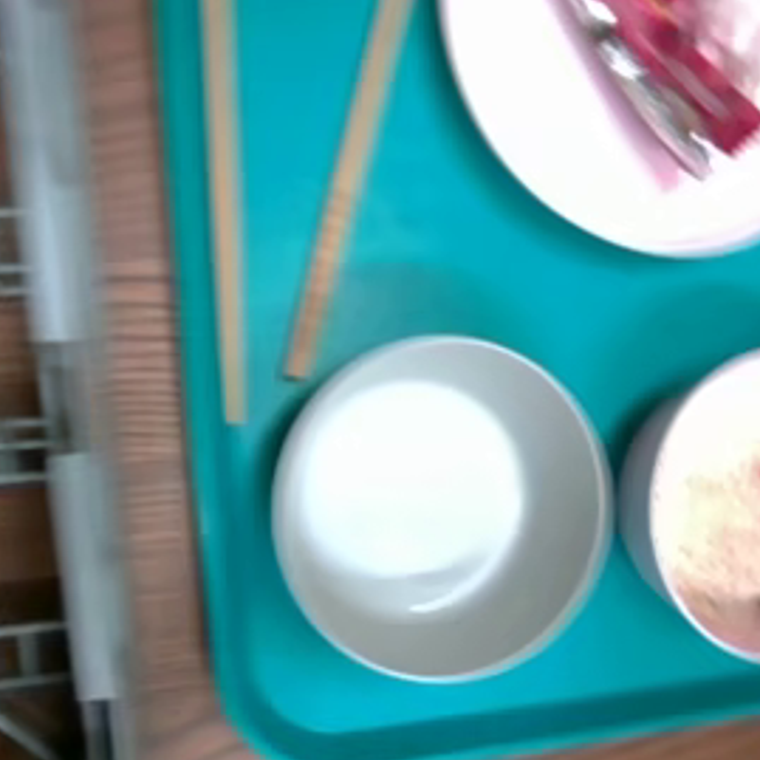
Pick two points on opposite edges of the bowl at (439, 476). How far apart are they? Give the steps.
True size ≈ 12.2 cm
Edges: (442, 337), (442, 679)
Size in the image = 679 − 337 = 342 px
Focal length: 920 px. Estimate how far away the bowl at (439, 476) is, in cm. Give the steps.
Depth = focal length × true size / size in the image = 920 × 12.2 / 342 = 32.8 cm
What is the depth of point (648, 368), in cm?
38.5
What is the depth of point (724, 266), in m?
0.390
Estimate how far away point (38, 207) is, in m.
0.231
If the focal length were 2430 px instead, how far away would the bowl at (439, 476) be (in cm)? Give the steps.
Depth = focal length × true size / size in the image = 2430 × 12.2 / 342 = 86.7 cm
